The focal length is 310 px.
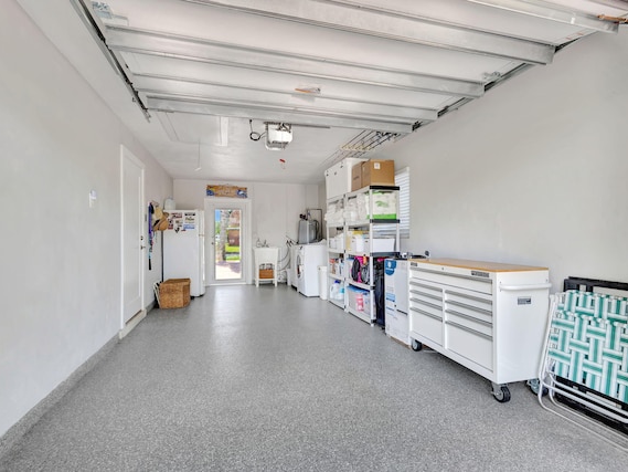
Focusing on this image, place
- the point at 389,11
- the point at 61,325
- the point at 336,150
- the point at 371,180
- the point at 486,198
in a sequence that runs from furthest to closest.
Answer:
the point at 336,150 → the point at 371,180 → the point at 486,198 → the point at 61,325 → the point at 389,11

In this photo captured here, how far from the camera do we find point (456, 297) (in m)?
2.60

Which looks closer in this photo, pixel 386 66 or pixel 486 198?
pixel 386 66

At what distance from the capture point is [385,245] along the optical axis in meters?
4.33

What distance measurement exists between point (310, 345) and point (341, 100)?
2.51m

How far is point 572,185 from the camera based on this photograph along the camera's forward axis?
87.5 inches

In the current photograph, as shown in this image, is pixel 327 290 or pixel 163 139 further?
pixel 327 290

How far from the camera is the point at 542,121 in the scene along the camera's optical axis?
7.98 ft

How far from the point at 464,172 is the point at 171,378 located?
340cm

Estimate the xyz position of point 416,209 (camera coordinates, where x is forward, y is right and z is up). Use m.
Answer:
(4.16, 1.37, 0.35)

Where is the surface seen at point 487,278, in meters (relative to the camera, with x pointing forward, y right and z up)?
(2.27, 1.26, -0.30)

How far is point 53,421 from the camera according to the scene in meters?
2.03

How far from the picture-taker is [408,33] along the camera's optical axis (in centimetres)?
197

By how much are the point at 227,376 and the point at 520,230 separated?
108 inches

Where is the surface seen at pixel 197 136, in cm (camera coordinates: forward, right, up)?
(431, -160, 136)

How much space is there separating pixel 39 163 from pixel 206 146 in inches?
115

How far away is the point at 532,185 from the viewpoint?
2.51 metres

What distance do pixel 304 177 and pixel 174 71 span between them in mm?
5198

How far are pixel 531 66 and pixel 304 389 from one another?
3112 mm

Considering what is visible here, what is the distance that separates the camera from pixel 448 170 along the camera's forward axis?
3.54m

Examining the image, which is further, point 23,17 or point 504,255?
point 504,255

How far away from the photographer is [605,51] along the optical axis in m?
2.03

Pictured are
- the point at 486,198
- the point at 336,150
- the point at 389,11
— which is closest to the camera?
the point at 389,11
